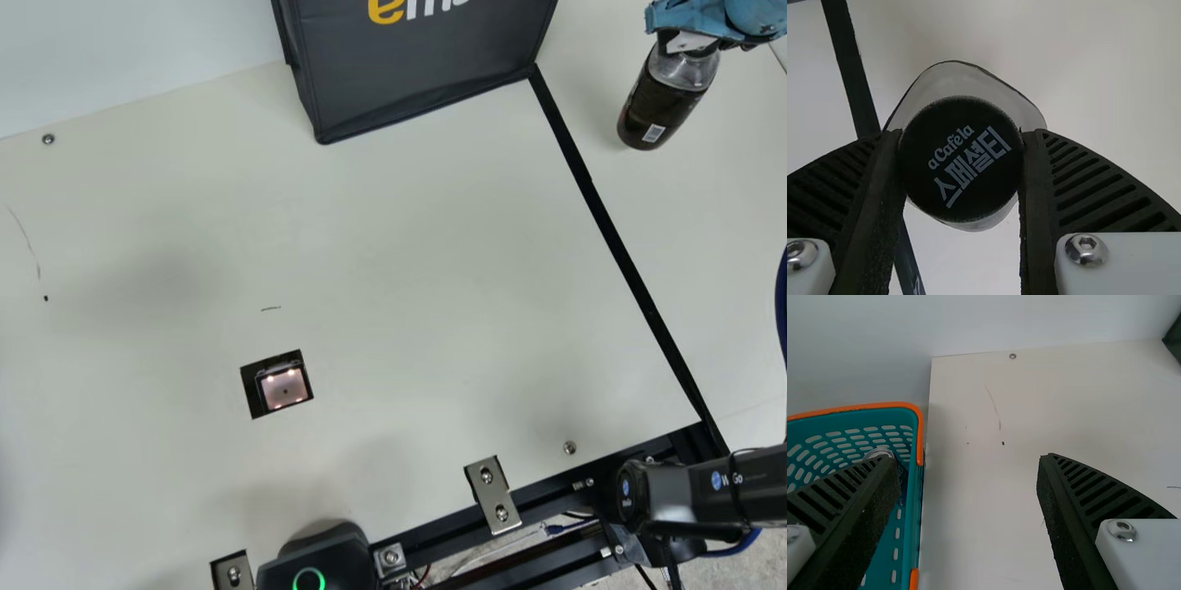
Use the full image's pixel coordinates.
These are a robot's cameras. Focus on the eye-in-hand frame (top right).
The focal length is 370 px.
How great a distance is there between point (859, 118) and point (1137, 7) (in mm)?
256

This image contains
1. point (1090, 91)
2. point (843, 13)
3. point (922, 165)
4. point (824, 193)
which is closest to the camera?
point (824, 193)

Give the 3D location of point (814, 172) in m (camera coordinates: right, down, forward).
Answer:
(-0.044, 0.006, 0.097)

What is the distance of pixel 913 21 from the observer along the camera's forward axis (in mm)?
294

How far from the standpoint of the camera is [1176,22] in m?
0.313

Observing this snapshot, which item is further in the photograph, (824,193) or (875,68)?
(875,68)

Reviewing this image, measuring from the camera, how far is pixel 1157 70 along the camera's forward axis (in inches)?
12.45

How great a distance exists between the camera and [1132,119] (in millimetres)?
319

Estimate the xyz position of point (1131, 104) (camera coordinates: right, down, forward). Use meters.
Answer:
(0.130, -0.038, 0.318)

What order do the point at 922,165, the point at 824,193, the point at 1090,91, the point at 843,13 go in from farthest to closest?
the point at 1090,91, the point at 843,13, the point at 922,165, the point at 824,193

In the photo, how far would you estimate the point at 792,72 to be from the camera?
290mm

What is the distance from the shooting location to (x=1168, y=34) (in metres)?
0.314

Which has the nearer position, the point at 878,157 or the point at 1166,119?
the point at 878,157

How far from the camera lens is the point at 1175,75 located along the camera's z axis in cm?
31.8

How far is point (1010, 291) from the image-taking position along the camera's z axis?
326 mm

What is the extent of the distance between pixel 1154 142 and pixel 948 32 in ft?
0.674

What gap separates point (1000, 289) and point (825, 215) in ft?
0.883

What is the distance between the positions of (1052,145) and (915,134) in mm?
41

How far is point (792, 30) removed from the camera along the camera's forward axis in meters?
0.287

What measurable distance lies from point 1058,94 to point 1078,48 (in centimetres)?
4.4

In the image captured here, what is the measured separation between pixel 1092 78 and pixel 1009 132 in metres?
0.228

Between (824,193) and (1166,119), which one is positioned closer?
(824,193)

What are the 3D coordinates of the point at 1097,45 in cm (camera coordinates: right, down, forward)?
(9.9, -8.8, 30.9)
